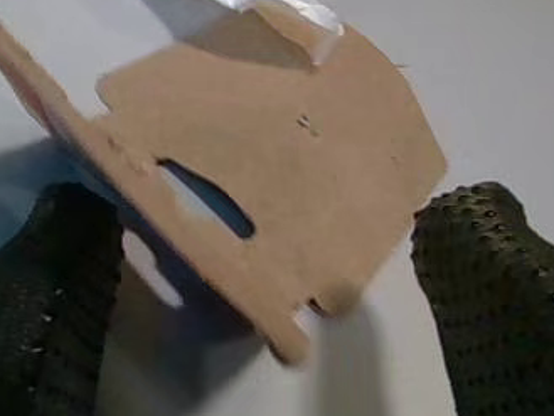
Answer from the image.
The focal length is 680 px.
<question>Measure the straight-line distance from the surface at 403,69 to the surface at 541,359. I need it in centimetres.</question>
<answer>13</answer>
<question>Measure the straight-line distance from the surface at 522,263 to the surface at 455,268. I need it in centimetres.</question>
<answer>2</answer>
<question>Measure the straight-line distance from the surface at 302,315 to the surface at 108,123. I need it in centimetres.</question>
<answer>5</answer>
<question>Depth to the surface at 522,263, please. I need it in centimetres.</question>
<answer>8</answer>
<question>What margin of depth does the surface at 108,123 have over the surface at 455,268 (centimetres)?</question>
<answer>2</answer>
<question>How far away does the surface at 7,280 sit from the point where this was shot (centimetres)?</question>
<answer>7</answer>
